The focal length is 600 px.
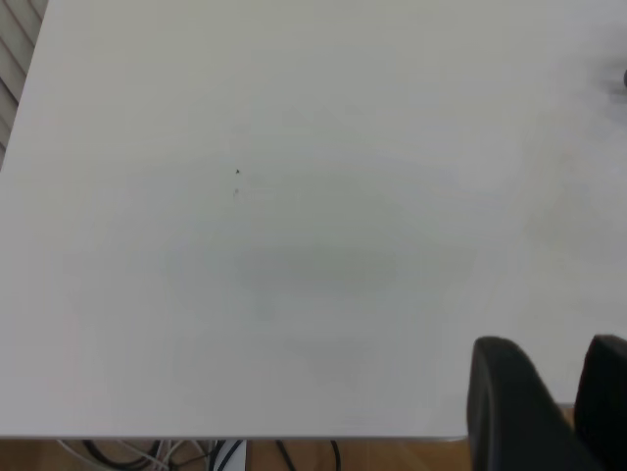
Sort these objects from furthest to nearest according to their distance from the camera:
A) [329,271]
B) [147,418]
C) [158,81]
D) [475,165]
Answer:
[158,81], [475,165], [329,271], [147,418]

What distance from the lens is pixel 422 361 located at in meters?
0.475

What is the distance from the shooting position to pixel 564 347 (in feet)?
1.571

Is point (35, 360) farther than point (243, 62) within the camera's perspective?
No

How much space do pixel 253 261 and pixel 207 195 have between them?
80mm

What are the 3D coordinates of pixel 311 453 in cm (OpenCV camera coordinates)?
(-1.7, 38.3, 109.5)

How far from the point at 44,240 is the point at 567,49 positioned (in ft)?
1.764

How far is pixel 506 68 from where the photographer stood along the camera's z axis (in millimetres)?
609

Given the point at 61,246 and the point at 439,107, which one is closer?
the point at 61,246

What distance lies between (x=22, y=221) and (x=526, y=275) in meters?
0.440

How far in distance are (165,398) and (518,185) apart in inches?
13.96

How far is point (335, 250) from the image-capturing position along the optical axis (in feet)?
1.703

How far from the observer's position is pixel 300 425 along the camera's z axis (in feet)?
1.491

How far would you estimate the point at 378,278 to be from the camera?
50.7 centimetres

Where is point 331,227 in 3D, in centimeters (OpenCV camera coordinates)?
(1.0, -1.4, 52.9)

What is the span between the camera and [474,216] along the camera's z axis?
533 mm

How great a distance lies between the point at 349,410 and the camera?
0.459 m

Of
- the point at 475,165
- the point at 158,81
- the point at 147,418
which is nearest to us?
the point at 147,418

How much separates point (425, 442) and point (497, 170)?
253 millimetres

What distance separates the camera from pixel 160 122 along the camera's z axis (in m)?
0.582

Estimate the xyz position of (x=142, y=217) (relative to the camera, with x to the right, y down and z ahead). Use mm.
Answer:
(-158, -23, 536)

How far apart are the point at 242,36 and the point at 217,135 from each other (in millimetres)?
127

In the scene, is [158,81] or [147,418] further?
[158,81]
